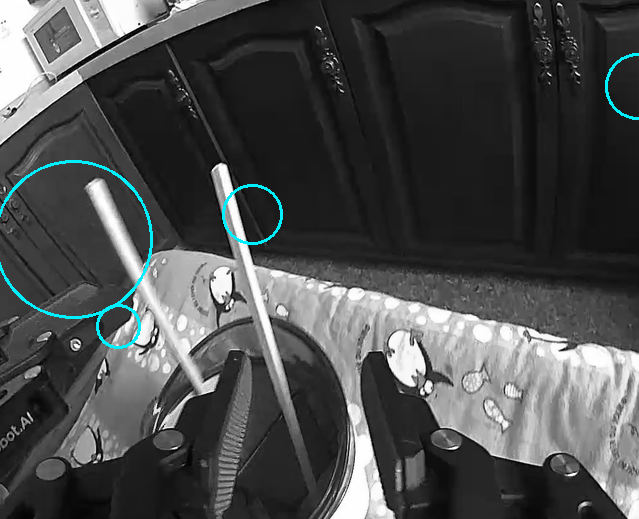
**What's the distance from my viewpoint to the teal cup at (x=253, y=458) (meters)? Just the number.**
0.20

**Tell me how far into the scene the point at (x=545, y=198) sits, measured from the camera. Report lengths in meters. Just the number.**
0.74

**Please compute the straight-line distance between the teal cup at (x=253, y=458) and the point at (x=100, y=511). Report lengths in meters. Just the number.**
0.15

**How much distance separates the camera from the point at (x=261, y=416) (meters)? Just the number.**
0.21

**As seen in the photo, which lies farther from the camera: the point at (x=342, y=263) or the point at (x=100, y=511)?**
point at (x=342, y=263)

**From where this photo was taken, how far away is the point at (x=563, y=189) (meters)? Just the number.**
0.70

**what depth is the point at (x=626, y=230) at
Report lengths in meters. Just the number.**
0.69

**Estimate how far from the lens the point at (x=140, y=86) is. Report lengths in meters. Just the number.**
0.92

